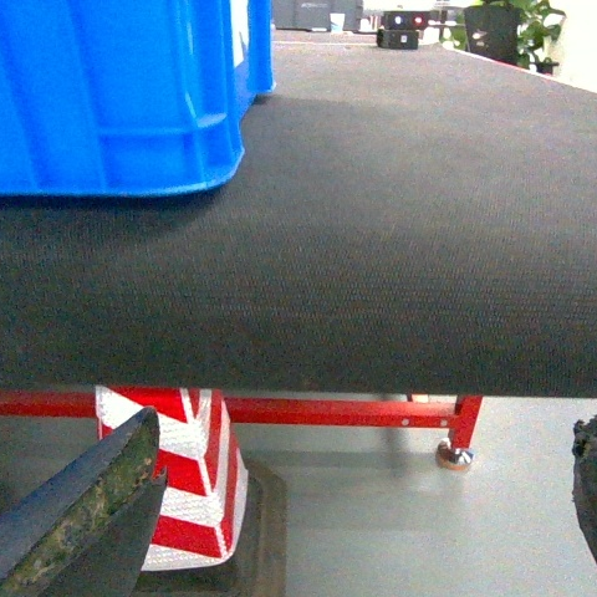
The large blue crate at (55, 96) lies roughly 0.167m from the fingertips.
